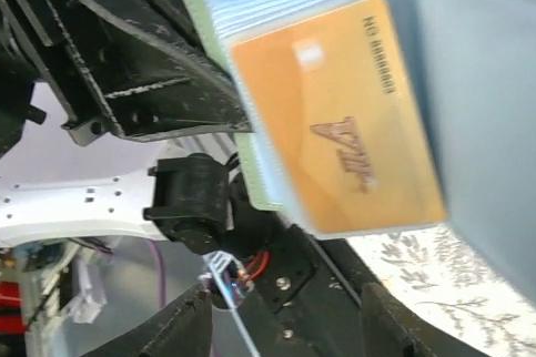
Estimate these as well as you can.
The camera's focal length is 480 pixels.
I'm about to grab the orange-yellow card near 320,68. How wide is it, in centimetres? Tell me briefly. 5.2 centimeters wide.
